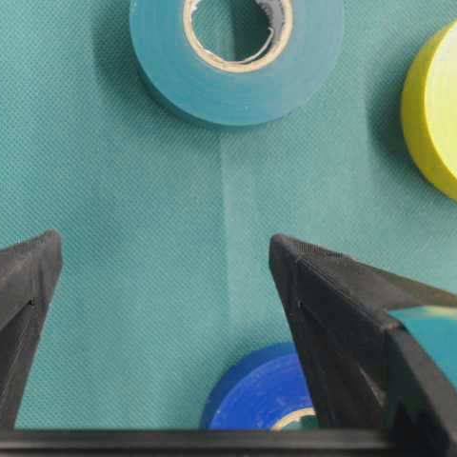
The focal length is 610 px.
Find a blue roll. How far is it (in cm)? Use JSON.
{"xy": [211, 90], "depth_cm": 20.4}
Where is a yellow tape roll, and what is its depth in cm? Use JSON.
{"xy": [433, 90], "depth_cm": 20.8}
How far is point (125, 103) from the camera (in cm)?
22.0
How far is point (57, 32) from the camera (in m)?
0.218
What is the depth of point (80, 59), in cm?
21.9
